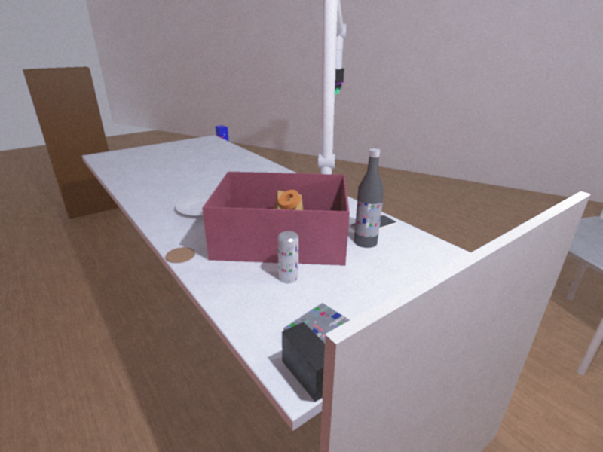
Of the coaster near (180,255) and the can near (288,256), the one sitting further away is the coaster.
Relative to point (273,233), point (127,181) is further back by 61.6 cm.
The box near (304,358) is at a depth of 67.4 cm.
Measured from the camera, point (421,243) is 120.1 cm away.
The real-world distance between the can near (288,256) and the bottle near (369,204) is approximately 30.7 cm.
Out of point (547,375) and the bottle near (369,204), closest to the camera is the bottle near (369,204).
